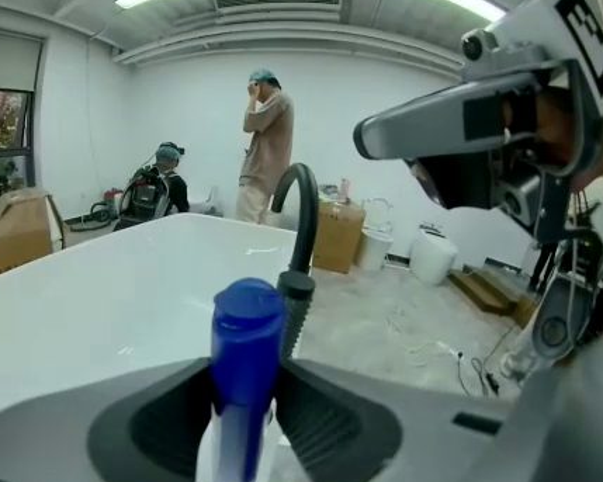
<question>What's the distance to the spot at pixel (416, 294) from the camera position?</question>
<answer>201.7cm</answer>
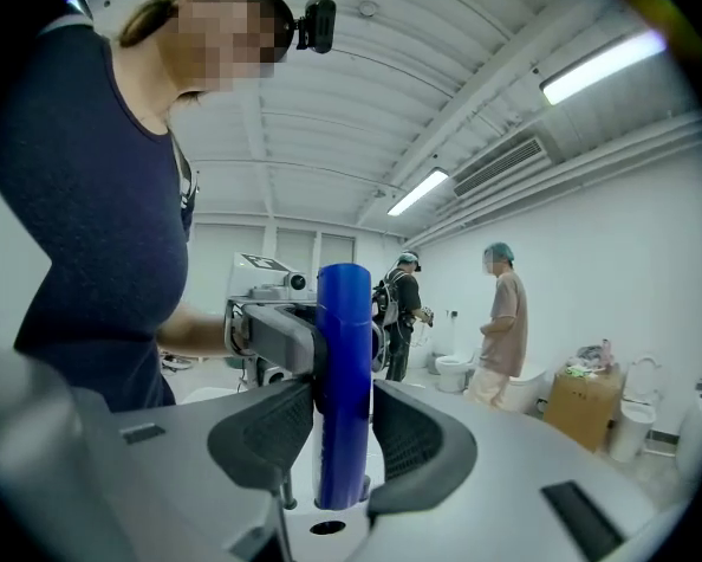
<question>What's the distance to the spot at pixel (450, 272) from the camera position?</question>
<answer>315.5cm</answer>
